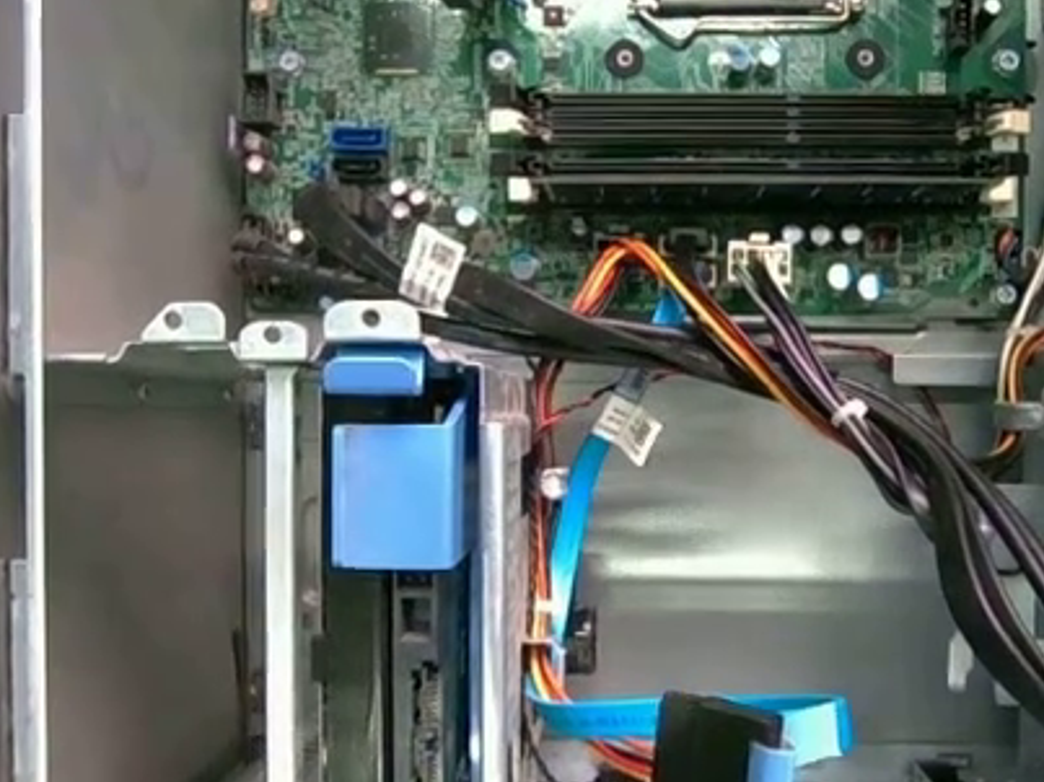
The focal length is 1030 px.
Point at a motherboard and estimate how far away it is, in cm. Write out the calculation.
Location: (711, 29)
Endpoints: (247, 63), (1027, 63)
Size in pixels = 1027 - 247 = 780 px
Physical size ≈ 24.4 cm
Distance = focal length · physical size / size in pixels = 1030 · 24.4 / 780 = 32.2 cm
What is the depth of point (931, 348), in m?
0.330
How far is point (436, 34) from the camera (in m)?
0.322
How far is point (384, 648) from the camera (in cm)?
19.0
